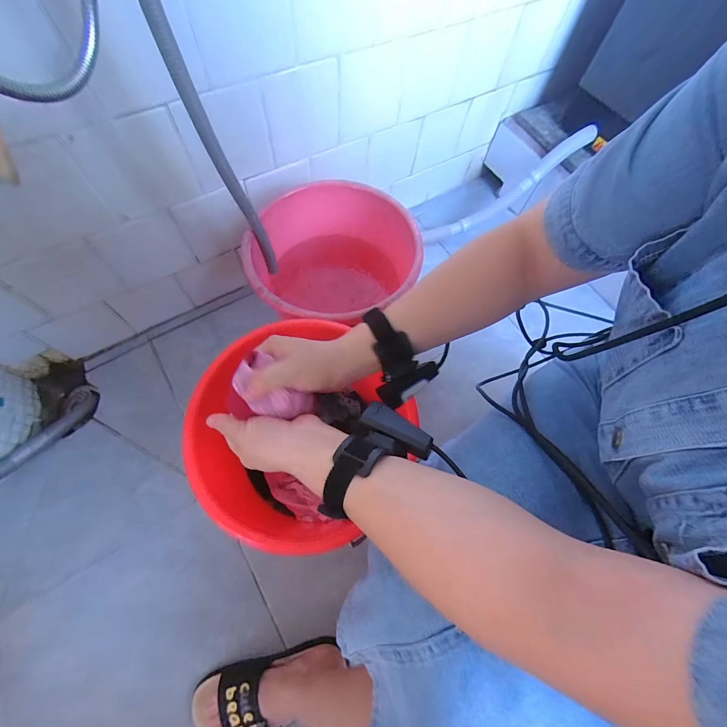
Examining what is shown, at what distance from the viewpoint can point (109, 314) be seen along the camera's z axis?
711 millimetres

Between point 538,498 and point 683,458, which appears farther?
point 538,498

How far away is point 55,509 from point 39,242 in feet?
1.626

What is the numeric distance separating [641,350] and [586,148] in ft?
3.003

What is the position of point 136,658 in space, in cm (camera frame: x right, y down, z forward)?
(-38.5, 50.1, 54.1)

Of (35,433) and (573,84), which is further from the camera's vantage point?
(573,84)

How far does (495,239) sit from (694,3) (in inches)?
30.73

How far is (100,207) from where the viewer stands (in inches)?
21.08

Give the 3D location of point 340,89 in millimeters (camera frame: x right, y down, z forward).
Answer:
(-44, -527, 645)

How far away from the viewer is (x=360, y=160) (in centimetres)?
77.6

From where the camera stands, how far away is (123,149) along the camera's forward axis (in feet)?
1.611

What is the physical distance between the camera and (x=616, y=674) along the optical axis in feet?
0.502

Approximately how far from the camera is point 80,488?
646mm

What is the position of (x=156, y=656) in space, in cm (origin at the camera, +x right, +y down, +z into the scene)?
(-35.3, 50.0, 54.5)

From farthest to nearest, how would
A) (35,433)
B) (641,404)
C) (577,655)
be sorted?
(35,433) → (641,404) → (577,655)

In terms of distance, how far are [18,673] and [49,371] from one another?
55.8cm

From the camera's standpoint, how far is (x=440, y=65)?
69.7cm

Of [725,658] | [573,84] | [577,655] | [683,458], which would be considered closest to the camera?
[725,658]

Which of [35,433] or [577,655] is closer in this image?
[577,655]

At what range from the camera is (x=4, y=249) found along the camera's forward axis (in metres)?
0.506

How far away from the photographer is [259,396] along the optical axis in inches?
11.88

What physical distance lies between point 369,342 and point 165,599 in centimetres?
63.3

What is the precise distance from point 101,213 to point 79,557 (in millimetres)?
618
